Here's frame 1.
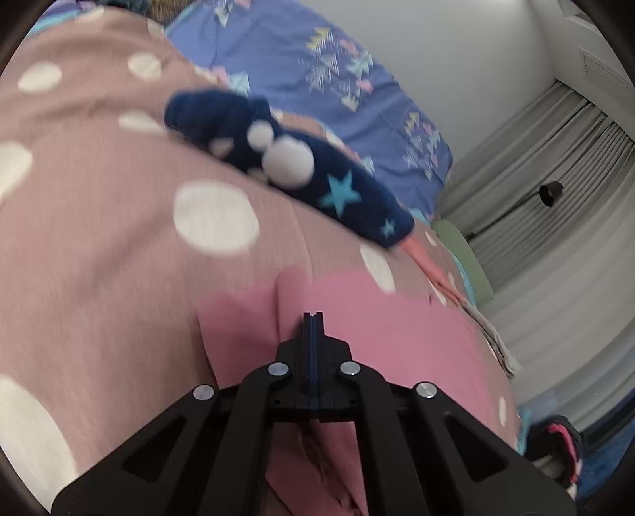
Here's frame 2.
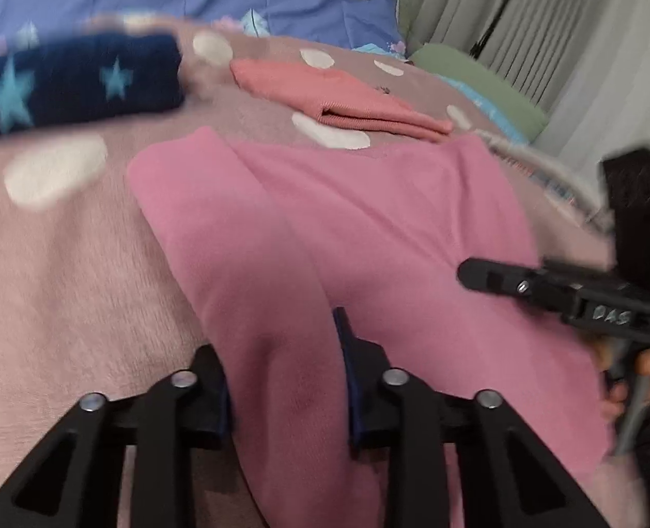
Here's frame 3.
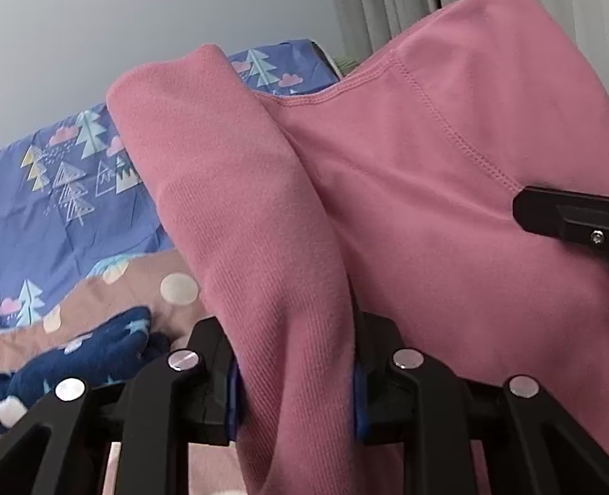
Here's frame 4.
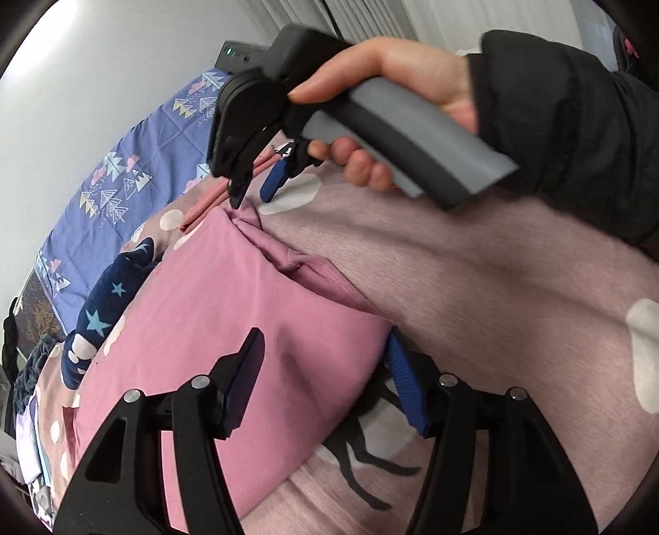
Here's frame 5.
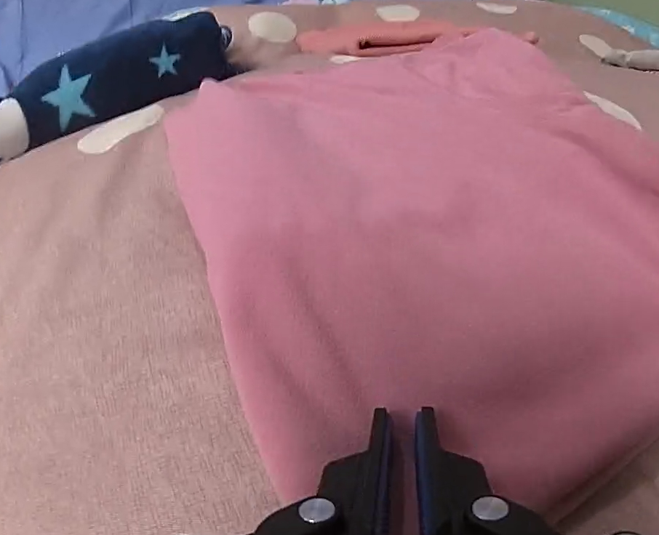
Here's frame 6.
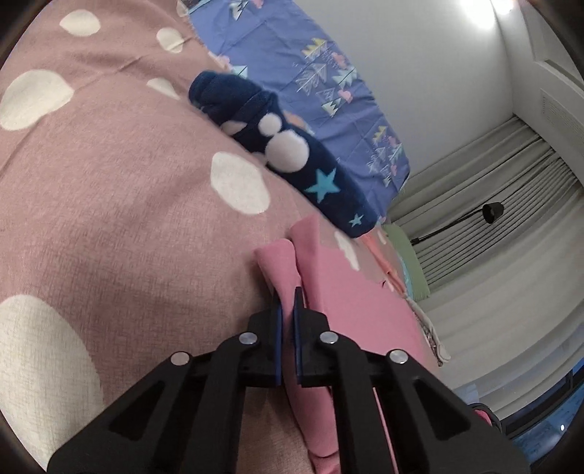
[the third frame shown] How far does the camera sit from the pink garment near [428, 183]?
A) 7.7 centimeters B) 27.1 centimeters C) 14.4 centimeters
C
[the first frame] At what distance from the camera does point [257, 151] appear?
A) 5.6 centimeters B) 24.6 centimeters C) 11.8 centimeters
B
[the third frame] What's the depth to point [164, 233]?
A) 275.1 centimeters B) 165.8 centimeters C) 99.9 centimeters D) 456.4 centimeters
C
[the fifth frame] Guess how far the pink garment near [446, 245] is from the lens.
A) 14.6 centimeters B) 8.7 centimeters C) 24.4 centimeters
A
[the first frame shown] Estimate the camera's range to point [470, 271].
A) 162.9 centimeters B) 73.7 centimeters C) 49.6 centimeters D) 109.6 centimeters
D
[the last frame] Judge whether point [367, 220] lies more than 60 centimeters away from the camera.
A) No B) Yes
A
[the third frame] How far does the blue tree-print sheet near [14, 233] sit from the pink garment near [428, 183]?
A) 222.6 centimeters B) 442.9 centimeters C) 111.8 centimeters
C
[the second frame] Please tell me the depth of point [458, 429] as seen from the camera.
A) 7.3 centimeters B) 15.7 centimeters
A
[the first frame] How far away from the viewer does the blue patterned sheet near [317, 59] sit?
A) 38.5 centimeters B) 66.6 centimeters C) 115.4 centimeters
B
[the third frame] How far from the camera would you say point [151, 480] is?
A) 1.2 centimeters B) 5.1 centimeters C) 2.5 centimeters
B
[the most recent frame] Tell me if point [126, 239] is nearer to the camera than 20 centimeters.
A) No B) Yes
B
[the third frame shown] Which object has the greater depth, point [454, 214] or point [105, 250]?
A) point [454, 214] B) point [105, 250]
B
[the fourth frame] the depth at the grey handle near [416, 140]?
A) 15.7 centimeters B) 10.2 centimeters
B
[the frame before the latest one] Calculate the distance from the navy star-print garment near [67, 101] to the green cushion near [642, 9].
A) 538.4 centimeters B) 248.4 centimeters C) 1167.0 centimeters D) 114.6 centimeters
D
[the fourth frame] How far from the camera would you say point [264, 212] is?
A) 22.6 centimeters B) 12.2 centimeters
A
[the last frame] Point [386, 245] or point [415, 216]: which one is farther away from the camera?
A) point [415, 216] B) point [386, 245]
A
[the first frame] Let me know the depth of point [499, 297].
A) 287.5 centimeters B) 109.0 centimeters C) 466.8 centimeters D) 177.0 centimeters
B
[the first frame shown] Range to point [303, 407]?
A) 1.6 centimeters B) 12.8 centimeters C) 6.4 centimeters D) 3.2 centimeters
C
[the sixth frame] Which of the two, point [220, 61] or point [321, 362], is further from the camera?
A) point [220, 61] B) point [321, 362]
A
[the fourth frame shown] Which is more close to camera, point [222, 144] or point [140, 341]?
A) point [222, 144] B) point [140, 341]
A
